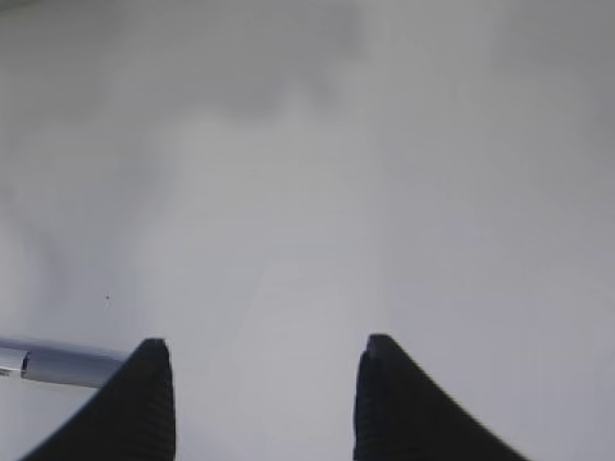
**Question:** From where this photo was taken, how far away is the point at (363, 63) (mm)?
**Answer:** ~270 millimetres

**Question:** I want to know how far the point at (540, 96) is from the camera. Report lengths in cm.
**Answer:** ~28.0 centimetres

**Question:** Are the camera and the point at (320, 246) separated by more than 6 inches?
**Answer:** yep

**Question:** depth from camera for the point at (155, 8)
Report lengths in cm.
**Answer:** ~25.9 centimetres

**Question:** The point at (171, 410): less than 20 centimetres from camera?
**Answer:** yep

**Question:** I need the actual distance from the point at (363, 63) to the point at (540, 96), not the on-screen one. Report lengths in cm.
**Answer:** ~7.8 centimetres

